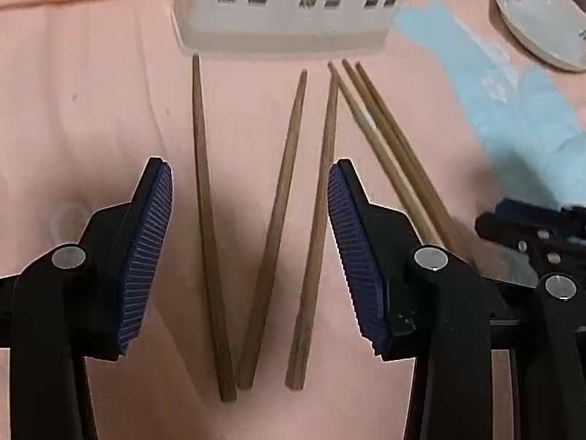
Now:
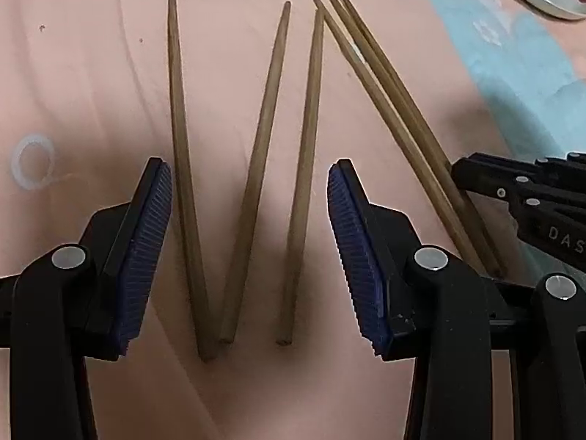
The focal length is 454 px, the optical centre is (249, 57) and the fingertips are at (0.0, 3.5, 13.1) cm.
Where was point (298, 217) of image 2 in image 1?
[311, 277]
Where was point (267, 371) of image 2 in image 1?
[279, 409]
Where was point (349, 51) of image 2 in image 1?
[360, 117]
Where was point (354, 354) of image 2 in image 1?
[359, 392]
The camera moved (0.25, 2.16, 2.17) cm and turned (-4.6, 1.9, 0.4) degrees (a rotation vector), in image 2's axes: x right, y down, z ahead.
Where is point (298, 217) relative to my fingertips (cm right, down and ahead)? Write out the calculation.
Match in image 1: (311, 277)
Lens distortion: too large to triangulate
Estimated depth ≈ 20.7 cm
Right of the camera ≈ 2.4 cm
Down from the camera ≈ 7.7 cm
From the fingertips = (right, down, depth) − fingertips = (2.4, 7.7, 20.7) − (0.0, 3.5, 13.1) = (2.4, 4.2, 7.6) cm
Between the fingers? no
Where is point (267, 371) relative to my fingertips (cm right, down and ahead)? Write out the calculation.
Match in image 1: (279, 409)
Lens distortion: too large to triangulate
Estimated depth ≈ 15.0 cm
Right of the camera ≈ 0.7 cm
Down from the camera ≈ 12.6 cm
From the fingertips = (right, down, depth) − fingertips = (0.7, 12.6, 15.0) − (0.0, 3.5, 13.1) = (0.7, 9.1, 1.9) cm
Between the fingers? no
